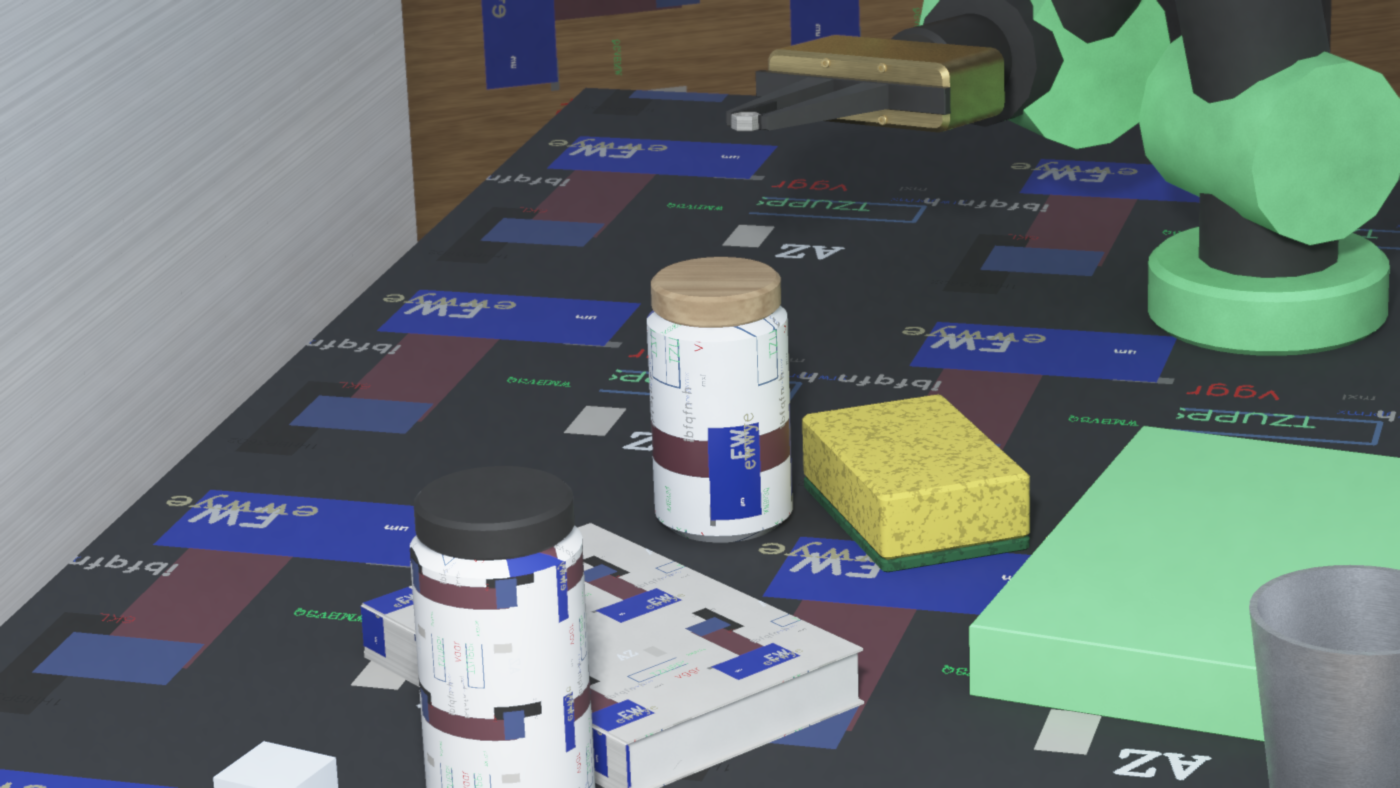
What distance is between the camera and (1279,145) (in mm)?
1828

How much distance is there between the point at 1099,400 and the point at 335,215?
680 mm

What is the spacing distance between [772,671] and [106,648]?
310 mm

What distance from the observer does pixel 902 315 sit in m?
1.95

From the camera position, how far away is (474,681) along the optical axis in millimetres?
1336

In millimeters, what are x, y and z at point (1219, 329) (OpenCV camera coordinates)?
(271, -34, 1871)

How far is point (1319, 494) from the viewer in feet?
5.29

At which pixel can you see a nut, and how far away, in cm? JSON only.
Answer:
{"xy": [745, 121], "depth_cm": 173.7}

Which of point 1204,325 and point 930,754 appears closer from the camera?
point 930,754

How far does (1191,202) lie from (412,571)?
88.4 cm

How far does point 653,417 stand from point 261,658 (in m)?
0.22

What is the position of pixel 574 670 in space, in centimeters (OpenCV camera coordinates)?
(-4.7, 10.4, 135.1)

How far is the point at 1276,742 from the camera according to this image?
134.5cm

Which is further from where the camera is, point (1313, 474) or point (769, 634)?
point (1313, 474)

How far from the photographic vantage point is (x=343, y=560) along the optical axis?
1.66 metres

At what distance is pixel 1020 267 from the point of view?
201.5cm

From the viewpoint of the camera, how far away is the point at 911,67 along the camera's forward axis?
179.5 cm

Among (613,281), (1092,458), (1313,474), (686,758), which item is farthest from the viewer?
(613,281)
